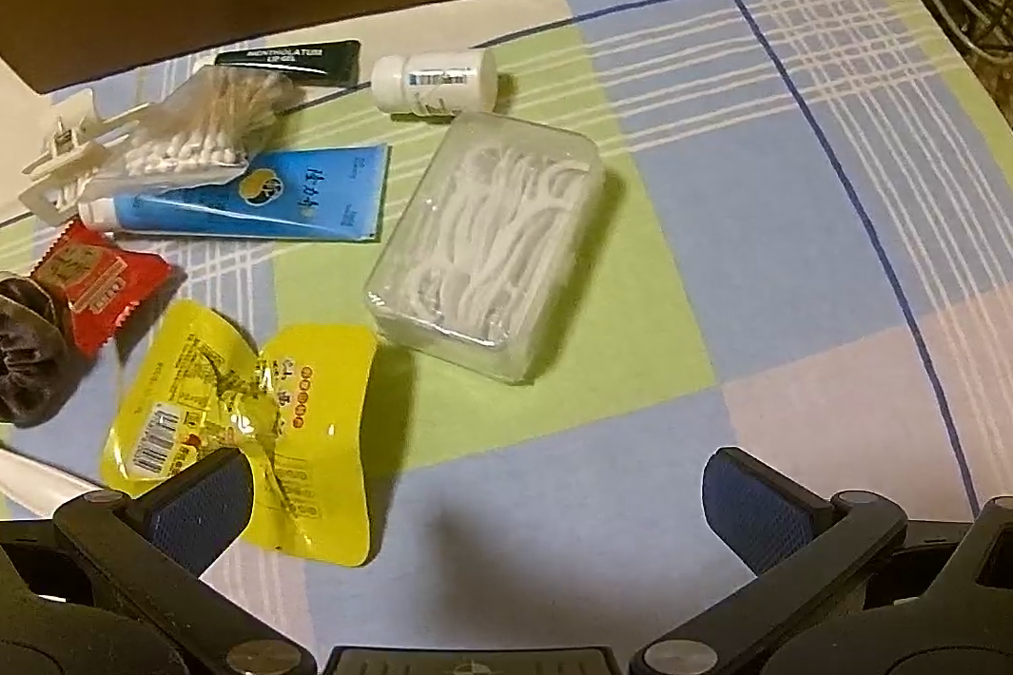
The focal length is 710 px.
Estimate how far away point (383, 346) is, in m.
0.252
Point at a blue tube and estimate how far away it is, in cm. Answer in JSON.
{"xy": [295, 194], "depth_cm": 27.9}
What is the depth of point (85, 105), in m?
0.287
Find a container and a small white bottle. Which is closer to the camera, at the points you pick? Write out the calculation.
Container: pixel (475, 266), depth ≈ 23.1 cm
Small white bottle: pixel (449, 82), depth ≈ 26.9 cm
Compare the depths: 23.1 < 26.9
Closer to the camera: container
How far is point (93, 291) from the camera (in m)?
0.265
